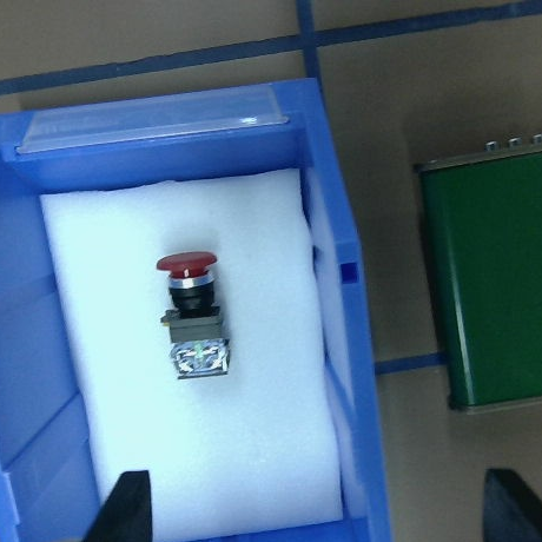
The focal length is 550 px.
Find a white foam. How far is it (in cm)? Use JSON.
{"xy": [236, 448], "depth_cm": 38.5}
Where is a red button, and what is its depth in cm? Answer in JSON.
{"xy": [189, 264], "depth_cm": 33.4}
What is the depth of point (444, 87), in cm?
37.6
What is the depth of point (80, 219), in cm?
35.9
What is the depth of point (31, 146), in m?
0.310
